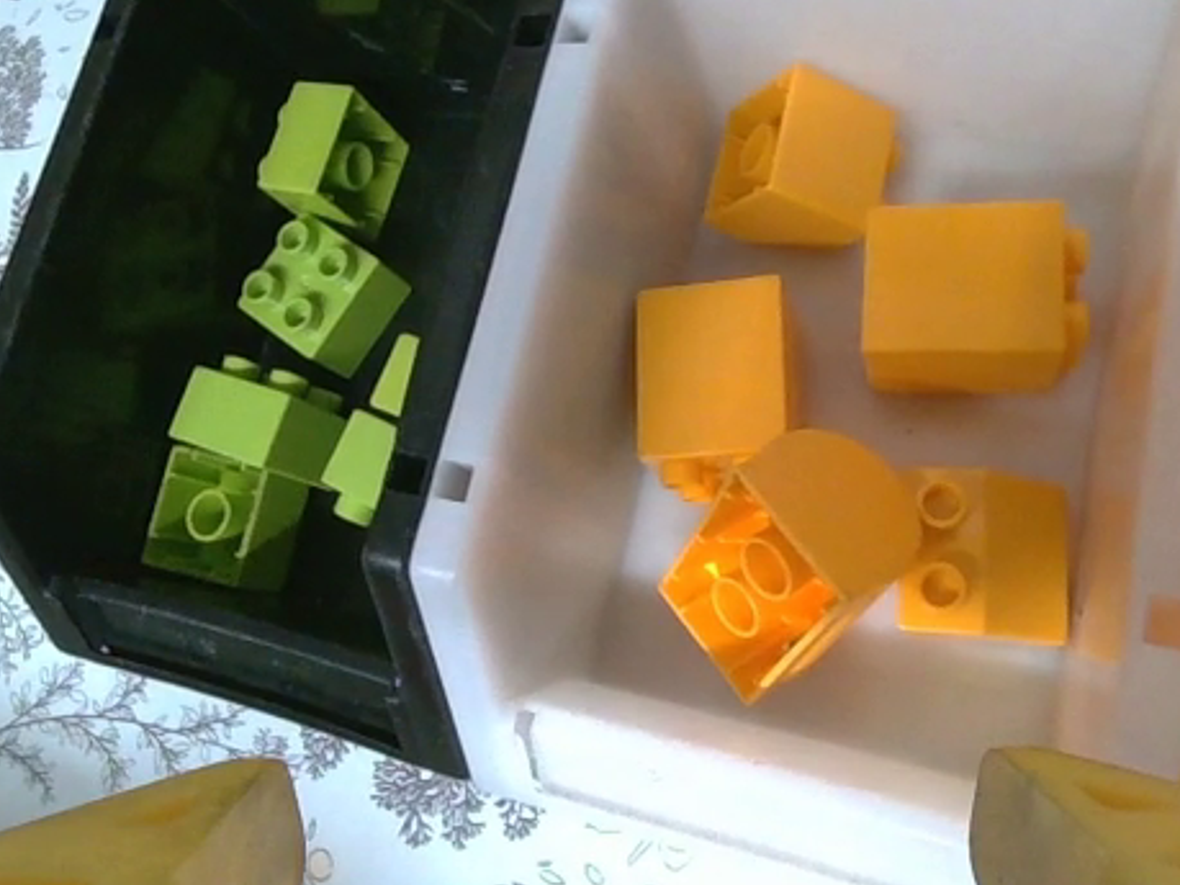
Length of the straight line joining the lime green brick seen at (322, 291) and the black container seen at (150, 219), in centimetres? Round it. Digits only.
4
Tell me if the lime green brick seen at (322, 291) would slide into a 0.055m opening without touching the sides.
Yes.
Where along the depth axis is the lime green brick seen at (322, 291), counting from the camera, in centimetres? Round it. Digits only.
26
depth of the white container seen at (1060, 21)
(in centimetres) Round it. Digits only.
19
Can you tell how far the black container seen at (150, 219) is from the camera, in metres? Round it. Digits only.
0.25
